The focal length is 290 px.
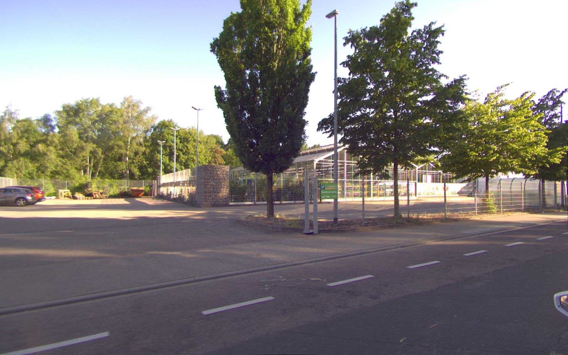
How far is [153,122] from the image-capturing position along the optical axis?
55.8 metres

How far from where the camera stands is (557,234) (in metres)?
8.70

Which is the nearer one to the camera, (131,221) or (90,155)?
(131,221)

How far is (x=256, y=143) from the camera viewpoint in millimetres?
11509

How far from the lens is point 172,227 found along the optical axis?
385 inches

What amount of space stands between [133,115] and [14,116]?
15.9 meters

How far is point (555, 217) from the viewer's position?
1348cm

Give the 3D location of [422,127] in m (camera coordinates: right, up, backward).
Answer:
(4.78, 1.75, -10.20)

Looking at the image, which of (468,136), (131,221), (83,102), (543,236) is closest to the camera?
(543,236)

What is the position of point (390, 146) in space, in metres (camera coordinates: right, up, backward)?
(4.18, 1.27, -11.62)

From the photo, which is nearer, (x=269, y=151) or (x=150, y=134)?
(x=269, y=151)

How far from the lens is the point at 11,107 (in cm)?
4212

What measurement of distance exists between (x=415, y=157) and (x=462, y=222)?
320cm

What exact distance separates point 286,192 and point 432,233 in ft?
58.4

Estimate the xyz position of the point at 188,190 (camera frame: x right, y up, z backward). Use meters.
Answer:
(-9.11, -1.02, -27.24)

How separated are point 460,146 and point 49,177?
2171 inches

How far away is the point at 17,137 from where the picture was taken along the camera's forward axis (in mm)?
44336

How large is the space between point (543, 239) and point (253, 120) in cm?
976

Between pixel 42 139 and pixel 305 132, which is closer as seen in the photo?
pixel 305 132

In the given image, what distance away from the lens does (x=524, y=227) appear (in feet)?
34.1

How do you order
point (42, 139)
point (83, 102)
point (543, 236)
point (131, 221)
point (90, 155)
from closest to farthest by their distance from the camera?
1. point (543, 236)
2. point (131, 221)
3. point (42, 139)
4. point (83, 102)
5. point (90, 155)

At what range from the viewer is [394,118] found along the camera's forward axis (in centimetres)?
1219

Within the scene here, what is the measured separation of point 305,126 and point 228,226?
5.49m
